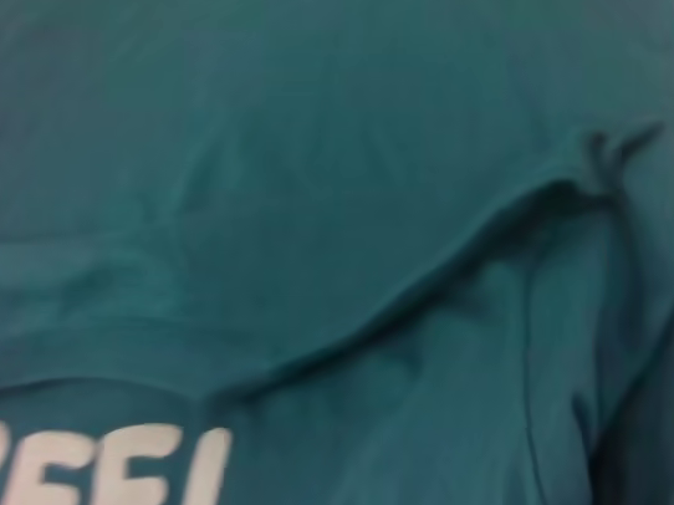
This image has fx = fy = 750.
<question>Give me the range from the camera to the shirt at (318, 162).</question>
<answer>Roughly 35.5 centimeters</answer>
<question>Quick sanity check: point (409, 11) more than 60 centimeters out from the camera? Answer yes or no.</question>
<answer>No</answer>
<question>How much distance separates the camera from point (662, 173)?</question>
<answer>Roughly 29.2 centimeters</answer>
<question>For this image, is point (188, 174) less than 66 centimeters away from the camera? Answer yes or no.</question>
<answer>Yes</answer>
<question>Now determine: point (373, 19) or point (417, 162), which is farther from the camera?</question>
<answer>Point (373, 19)</answer>
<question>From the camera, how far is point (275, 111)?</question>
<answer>Roughly 38.3 centimeters</answer>
